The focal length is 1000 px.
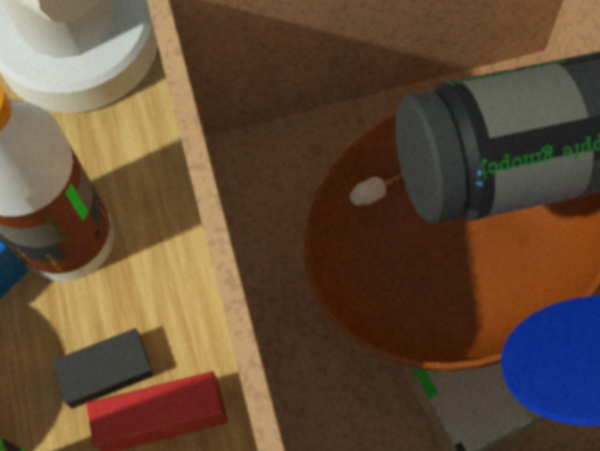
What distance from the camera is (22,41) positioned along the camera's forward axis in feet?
2.170

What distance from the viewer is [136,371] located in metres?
0.598

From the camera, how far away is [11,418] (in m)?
0.607

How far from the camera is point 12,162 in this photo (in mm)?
503

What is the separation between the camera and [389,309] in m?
0.572

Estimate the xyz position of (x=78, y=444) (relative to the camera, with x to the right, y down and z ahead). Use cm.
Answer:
(-13.0, 12.9, 59.9)

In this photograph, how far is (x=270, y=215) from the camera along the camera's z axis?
2.115 ft

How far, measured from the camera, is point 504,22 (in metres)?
0.632

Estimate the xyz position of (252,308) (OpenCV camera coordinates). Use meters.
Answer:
(-0.029, 0.051, 0.623)

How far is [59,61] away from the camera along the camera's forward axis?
0.655 meters

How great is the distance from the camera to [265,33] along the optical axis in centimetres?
57.2

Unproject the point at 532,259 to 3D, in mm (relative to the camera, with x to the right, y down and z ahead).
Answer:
(131, 19, 563)
